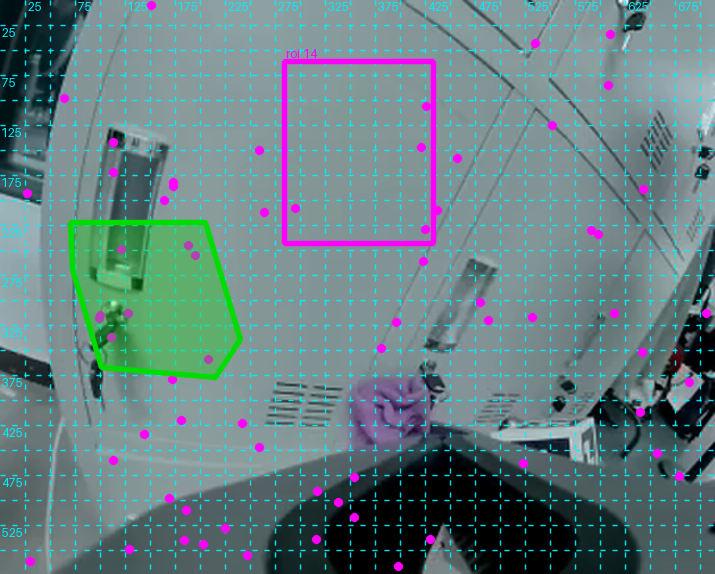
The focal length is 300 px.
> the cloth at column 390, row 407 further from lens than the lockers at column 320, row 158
Yes
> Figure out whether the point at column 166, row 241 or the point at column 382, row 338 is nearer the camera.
The point at column 166, row 241
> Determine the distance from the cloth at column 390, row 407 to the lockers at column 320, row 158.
21.5 cm
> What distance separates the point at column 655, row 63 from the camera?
20.0 cm
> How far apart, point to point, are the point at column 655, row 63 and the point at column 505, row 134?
25.7 cm
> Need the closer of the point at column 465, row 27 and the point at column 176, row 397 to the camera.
The point at column 465, row 27
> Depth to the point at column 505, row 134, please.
22.0 cm
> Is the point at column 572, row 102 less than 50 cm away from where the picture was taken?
Yes
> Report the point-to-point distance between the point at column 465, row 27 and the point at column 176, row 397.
38.6 cm
